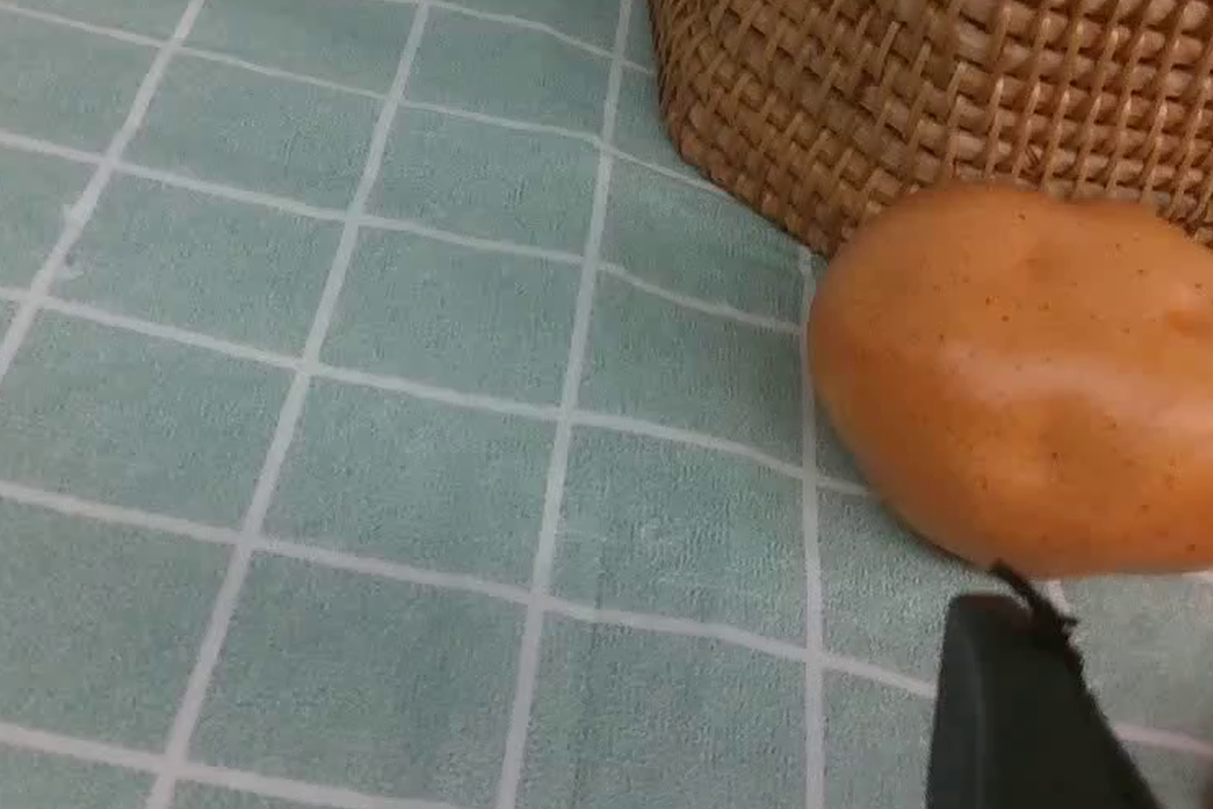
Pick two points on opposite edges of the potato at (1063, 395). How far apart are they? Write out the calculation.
Actual span ≈ 6.3 cm
Endpoints: (1063, 200), (1063, 577)
Apparent span = 577 - 200 = 377 px
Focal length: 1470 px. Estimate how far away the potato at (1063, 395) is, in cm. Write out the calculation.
Distance = focal length × actual span / apparent span = 1470 × 6.3 / 377 = 24.6 cm
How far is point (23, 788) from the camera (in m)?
0.20
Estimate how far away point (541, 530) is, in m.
0.25
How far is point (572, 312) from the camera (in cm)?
28.9
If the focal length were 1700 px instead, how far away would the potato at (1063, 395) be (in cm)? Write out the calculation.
Distance = focal length × actual span / apparent span = 1700 × 6.3 / 377 = 28.4 cm
